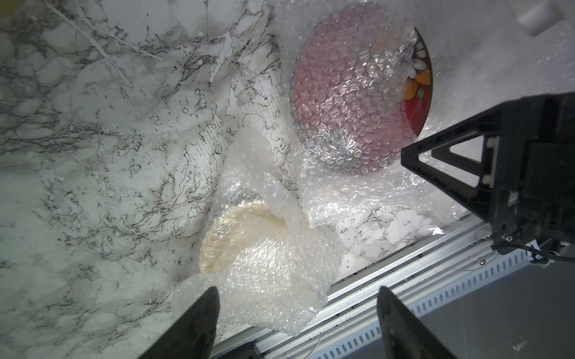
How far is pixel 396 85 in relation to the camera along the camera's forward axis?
0.681 feet

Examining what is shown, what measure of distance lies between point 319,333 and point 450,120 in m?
0.346

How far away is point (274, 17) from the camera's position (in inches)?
7.89

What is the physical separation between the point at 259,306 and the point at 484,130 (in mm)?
250

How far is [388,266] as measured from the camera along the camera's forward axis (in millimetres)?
304

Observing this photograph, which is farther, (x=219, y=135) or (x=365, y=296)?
(x=365, y=296)

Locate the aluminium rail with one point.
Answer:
(404, 299)

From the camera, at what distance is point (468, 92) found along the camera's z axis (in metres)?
0.249

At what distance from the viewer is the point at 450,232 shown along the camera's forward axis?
0.303m

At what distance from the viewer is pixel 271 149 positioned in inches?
9.21

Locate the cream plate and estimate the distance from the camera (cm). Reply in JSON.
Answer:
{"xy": [236, 235], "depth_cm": 23.0}

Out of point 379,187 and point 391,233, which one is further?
point 391,233

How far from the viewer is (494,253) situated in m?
0.322

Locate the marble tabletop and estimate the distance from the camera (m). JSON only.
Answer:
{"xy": [109, 155], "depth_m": 0.212}

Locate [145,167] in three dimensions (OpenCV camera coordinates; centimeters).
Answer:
(-16.2, -1.6, 22.0)

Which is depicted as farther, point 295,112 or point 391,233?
point 391,233

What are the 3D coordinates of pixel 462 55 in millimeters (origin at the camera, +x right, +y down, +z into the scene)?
(198, -142, 236)

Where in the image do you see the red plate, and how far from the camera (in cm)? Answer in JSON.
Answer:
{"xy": [355, 93], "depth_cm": 21.0}

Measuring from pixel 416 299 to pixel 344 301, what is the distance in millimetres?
123

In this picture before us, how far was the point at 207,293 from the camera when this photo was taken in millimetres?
90

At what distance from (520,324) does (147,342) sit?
0.641 m
